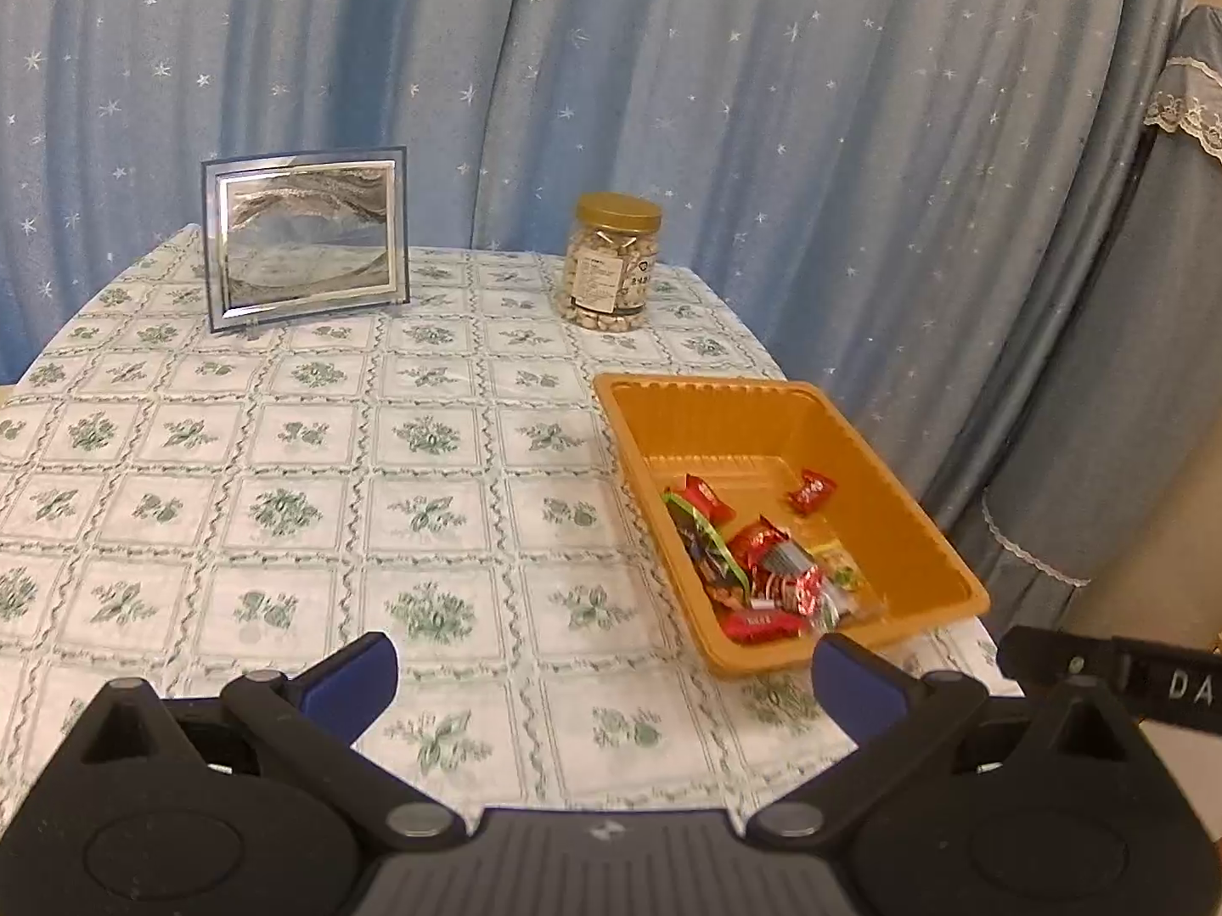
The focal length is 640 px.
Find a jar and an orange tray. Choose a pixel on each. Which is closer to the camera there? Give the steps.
Jar: at (611, 251), depth ≈ 64.4 cm
Orange tray: at (747, 435), depth ≈ 54.5 cm
Depths: 54.5 < 64.4
Closer to the camera: orange tray
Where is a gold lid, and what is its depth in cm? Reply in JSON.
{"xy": [596, 210], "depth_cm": 62.8}
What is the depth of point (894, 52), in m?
0.762
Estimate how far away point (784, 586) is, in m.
0.394
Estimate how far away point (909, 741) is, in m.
0.074
